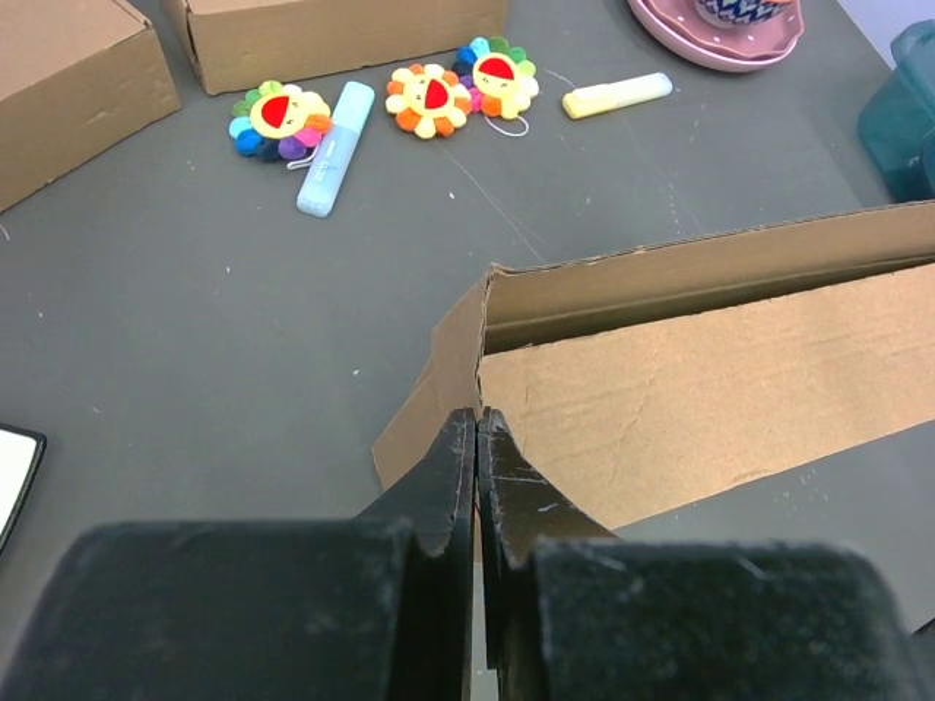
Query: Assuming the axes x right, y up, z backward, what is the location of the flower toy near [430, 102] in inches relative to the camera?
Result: (-1.4, 7.5, -17.2)
